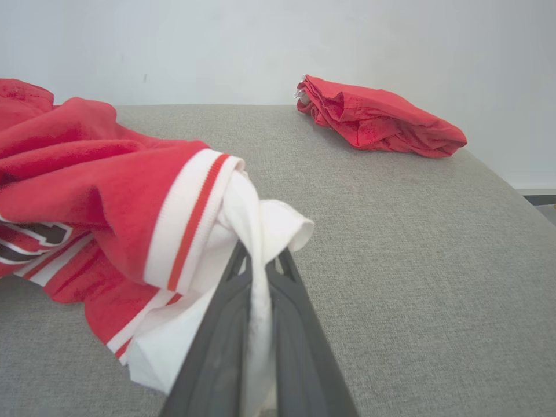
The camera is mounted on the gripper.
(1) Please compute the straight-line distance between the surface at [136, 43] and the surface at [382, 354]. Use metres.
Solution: 0.601 m
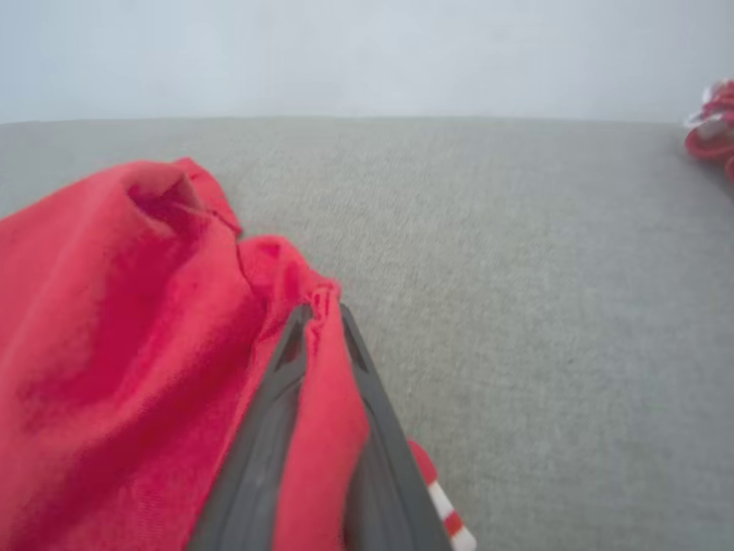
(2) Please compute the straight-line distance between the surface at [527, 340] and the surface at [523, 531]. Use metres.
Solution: 0.074 m
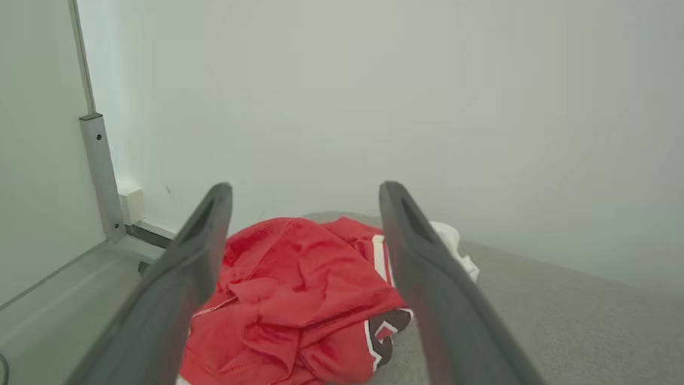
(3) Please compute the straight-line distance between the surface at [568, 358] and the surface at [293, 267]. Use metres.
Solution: 0.237 m
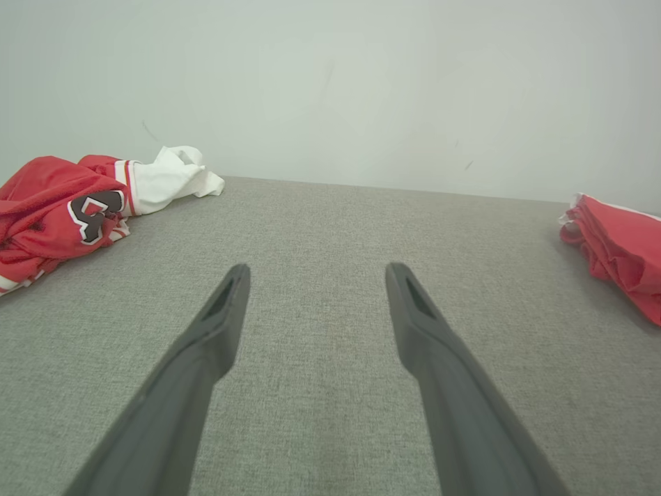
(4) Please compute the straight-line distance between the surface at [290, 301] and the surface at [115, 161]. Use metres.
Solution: 0.266 m
